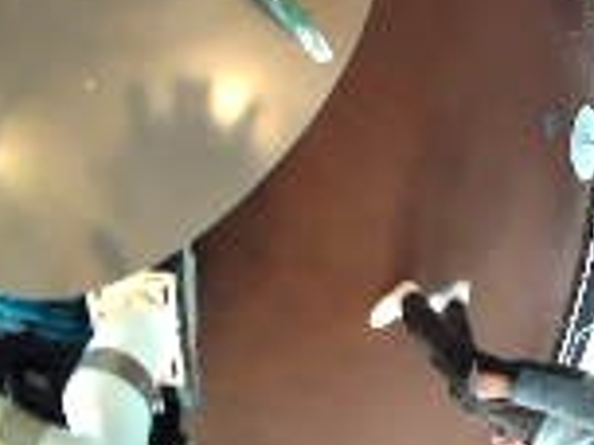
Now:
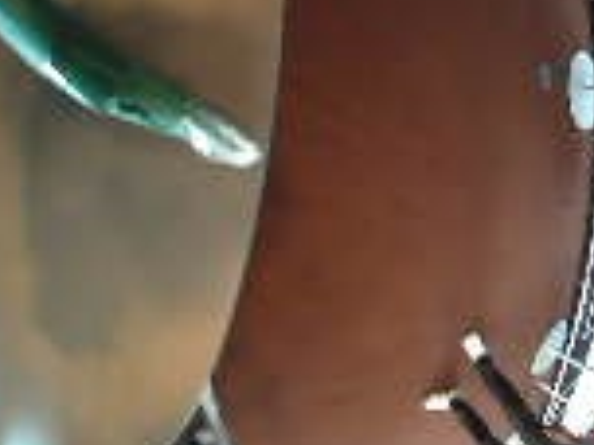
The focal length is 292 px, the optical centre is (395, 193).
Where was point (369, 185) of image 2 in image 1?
[381, 182]
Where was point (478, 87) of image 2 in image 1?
[488, 121]
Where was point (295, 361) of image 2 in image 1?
[282, 333]
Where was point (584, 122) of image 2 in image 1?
[583, 174]
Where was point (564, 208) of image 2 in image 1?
[558, 249]
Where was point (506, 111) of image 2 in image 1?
[511, 146]
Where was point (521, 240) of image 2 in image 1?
[513, 270]
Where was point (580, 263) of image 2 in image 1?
[568, 304]
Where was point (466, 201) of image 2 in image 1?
[465, 219]
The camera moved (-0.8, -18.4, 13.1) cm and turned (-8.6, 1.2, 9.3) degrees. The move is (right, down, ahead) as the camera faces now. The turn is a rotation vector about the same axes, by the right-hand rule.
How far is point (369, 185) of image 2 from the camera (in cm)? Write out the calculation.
Match in image 1: (381, 182)
Lens distortion: small
With the camera's turn undone = (381, 182) rotated by (8.6, -1.2, -9.3) degrees = (369, 141)
Disparity in y = 141 - 185 = -44 px
Pixels from centre = 141 - 193 = -52 px
Depth = (focal length * move down - pixels from centre * move ahead) / disparity = (292 * (-18.4) - (-52) * 13.1) / (-44) = (-5372.8 - (-681.2)) / (-44) = -4691.6 / (-44) = 106.6 cm
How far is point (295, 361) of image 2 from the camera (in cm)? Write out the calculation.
Match in image 1: (282, 333)
Lens distortion: too large to triangulate
Estimated depth ≈ 100.6 cm
